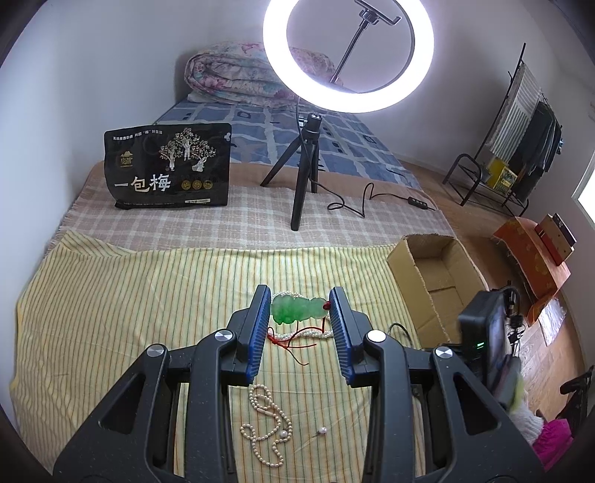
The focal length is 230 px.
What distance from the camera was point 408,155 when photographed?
70.33 inches

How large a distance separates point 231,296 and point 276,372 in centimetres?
11.4

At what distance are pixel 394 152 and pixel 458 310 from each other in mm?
1726

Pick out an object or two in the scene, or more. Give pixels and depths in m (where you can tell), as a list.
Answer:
- black snack bag [167, 167]: 0.328 m
- folded quilt [238, 78]: 0.817 m
- green jade pendant [298, 309]: 0.117 m
- loose pearl [322, 430]: 0.185 m
- clothes rack [521, 123]
- thin pearl strand [266, 439]

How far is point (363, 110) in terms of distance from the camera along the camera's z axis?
1.046ft

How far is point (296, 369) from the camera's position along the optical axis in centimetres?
23.8

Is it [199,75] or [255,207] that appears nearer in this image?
[255,207]

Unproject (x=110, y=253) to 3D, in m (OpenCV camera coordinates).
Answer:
(-0.287, 0.029, 0.262)

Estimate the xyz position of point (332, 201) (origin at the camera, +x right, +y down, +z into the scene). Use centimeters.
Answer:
(7.5, -7.3, 49.2)

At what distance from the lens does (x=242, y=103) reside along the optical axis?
911 mm

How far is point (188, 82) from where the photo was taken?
75.6 centimetres

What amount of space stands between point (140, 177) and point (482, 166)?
7.463 ft

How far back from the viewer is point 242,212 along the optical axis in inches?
15.92

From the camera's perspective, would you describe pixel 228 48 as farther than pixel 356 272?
Yes

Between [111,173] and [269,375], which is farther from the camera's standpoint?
[111,173]

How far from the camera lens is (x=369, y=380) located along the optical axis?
0.202 ft

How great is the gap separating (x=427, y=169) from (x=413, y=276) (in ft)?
6.519

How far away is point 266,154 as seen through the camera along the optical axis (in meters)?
0.607
